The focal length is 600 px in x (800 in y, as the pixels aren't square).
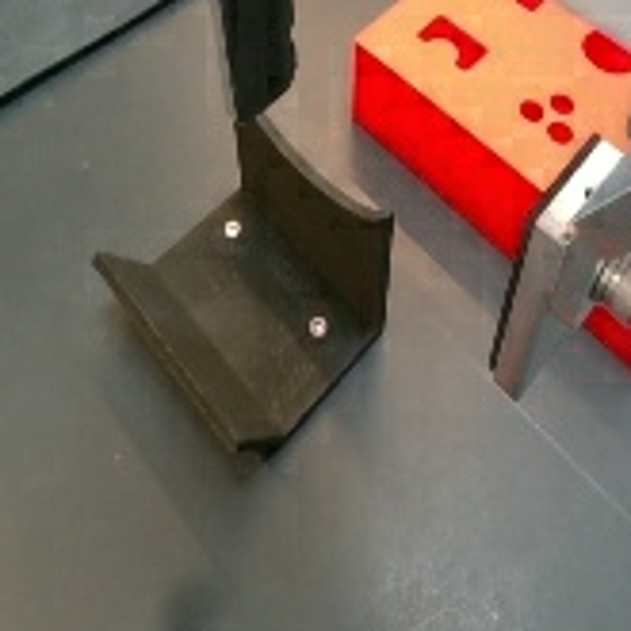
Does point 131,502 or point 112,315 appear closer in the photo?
point 131,502

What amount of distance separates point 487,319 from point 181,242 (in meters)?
0.185

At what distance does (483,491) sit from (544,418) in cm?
4.9

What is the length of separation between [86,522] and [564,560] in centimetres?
23.3

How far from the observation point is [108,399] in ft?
1.074

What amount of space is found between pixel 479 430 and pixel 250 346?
0.421 ft

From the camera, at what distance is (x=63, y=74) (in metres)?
0.450

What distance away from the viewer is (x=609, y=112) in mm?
346

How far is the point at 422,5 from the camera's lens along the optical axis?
1.301ft

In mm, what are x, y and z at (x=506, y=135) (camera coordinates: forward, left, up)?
(338, -110, 78)

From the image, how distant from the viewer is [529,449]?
12.04 inches

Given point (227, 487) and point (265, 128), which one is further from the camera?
point (265, 128)

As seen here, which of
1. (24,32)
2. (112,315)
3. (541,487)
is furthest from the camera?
(24,32)

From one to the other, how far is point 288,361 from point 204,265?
0.072m

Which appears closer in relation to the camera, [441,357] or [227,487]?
[227,487]

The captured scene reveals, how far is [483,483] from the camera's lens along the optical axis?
29.8 centimetres

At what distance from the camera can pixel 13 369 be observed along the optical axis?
337 mm

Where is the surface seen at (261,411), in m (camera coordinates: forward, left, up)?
(0.312, 0.027, -0.037)

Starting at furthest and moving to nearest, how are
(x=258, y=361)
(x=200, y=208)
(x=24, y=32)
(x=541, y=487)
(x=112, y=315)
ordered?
(x=24, y=32)
(x=200, y=208)
(x=112, y=315)
(x=258, y=361)
(x=541, y=487)

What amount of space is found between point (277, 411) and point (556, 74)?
231mm

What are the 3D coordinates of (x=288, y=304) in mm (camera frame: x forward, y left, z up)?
(343, 15, 5)

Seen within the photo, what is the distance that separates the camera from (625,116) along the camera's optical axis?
0.343 m

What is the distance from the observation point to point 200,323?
0.339m
